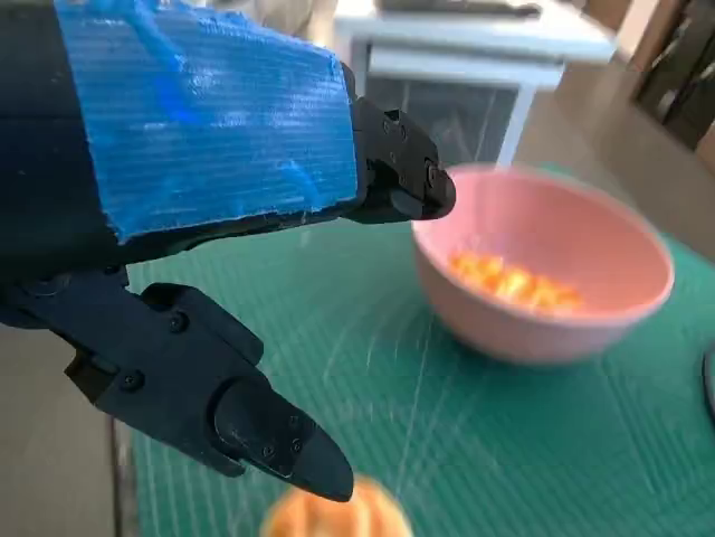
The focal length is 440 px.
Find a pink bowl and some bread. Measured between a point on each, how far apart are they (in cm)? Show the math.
Pink bowl: pixel (556, 228), depth ≈ 42.0 cm
Bread: pixel (373, 514), depth ≈ 22.4 cm
Difference across the image ≈ 24.8 cm
Depth difference = 42.0 - 22.4 = 19.6 cm
Straight-line distance = √(difference across the image² + depth difference²) = √(24.8² + 19.6²) = 31.6 cm
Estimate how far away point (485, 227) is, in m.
0.43
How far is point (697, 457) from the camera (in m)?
0.30
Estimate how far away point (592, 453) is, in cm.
29.9
